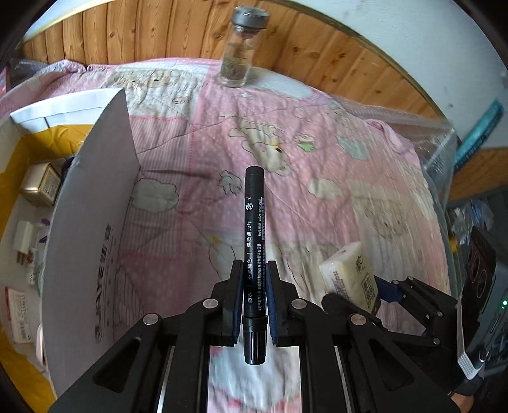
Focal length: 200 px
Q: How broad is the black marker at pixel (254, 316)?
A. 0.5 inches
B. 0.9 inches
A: A
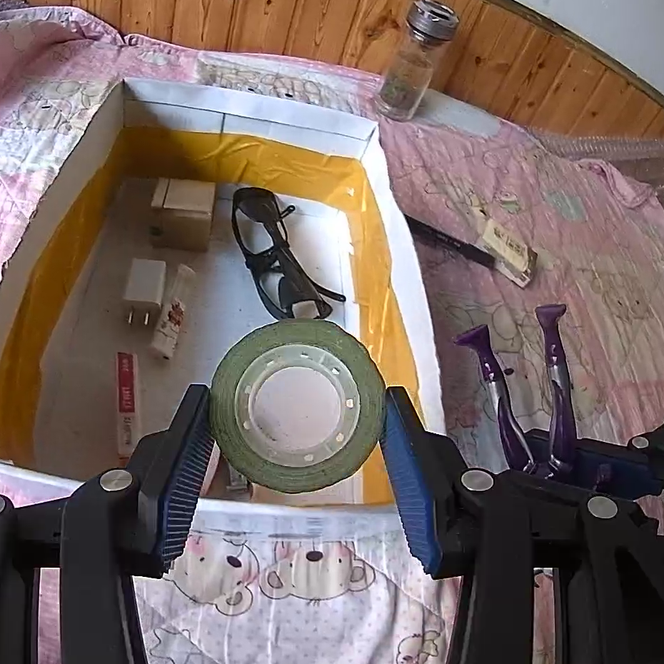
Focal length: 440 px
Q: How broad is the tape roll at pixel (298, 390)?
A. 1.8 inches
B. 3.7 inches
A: A
